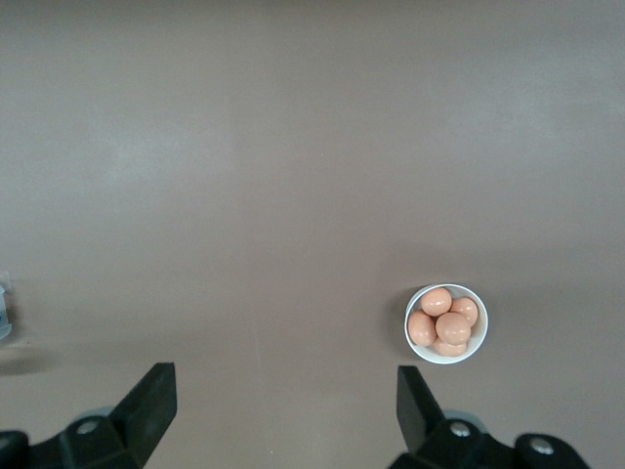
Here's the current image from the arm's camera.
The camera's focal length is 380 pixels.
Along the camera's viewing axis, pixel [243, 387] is 60 cm out.
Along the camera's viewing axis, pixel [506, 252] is 56 cm out.
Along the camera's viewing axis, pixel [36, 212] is 57 cm out.
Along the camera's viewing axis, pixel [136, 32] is 53 cm out.
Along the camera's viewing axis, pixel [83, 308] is 59 cm out.
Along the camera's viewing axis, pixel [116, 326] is 59 cm out.
